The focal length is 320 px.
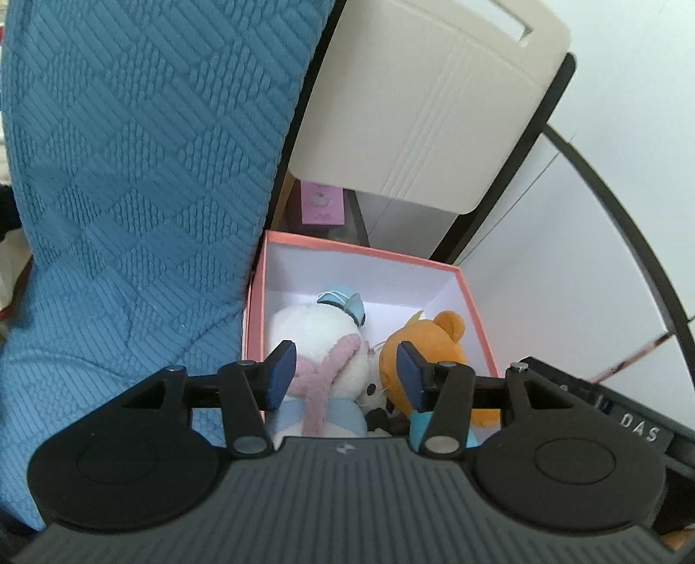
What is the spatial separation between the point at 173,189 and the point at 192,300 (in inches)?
6.27

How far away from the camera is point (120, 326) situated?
36.5cm

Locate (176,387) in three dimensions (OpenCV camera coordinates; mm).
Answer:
(-51, 31, 81)

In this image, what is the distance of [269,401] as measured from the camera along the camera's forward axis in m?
0.098

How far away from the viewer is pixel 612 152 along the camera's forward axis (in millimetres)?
346

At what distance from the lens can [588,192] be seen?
0.384 m

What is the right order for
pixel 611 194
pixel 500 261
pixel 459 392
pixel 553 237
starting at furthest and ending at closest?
pixel 500 261 > pixel 553 237 > pixel 611 194 > pixel 459 392

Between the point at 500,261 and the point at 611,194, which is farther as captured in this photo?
the point at 500,261

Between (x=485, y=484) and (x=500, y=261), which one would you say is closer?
(x=485, y=484)

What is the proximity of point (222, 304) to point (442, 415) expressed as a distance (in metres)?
0.370

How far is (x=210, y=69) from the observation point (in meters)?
0.192

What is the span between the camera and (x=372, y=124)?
30.9cm

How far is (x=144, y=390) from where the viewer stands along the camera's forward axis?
0.255 feet

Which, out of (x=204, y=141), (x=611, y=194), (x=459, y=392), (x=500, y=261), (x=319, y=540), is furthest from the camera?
(x=500, y=261)

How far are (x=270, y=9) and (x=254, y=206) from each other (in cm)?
18.3

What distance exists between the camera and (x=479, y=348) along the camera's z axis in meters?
0.423

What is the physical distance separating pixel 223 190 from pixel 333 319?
187 mm

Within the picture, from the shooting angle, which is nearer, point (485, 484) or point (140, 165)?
point (485, 484)

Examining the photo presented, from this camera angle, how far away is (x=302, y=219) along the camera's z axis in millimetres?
929

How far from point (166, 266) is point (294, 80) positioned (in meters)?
0.248

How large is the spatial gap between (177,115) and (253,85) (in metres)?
0.069

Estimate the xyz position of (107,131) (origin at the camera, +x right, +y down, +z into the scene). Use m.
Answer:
(-0.217, -0.131, 0.205)

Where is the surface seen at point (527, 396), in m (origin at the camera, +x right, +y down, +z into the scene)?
(0.049, 0.033, 0.079)
